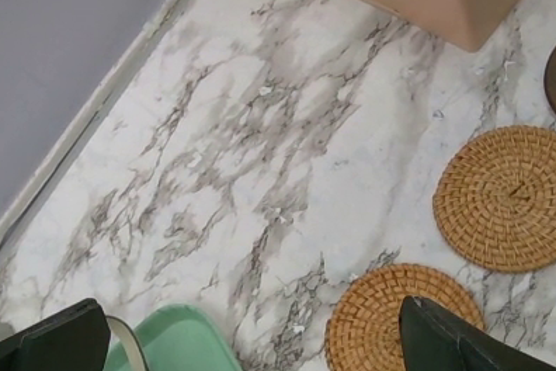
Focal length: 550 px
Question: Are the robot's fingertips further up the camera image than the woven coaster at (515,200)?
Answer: No.

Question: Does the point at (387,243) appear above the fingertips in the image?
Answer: Yes.

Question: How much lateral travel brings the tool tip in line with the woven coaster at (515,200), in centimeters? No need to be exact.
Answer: For the woven coaster at (515,200): 16 cm to the right.

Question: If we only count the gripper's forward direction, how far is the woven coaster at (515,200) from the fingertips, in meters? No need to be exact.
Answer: That'd be 0.16 m.

